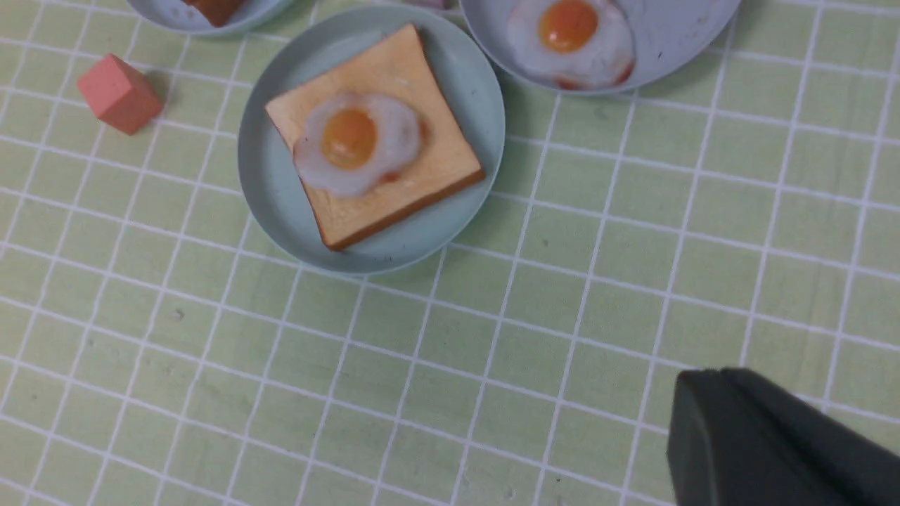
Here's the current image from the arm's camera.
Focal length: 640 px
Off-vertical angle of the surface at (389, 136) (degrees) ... 87
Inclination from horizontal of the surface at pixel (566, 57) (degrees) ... 3
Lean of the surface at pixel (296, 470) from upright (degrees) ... 90
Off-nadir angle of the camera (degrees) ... 18
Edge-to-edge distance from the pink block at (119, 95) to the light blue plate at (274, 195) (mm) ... 81
